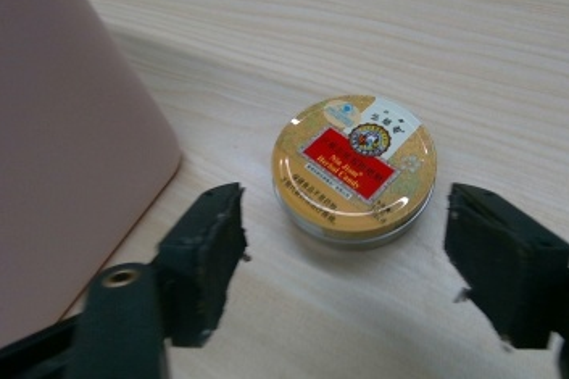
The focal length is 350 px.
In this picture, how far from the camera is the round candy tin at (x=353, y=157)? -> Looks like 14.8 cm.
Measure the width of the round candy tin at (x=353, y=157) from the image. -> I'd put it at 6.6 cm.
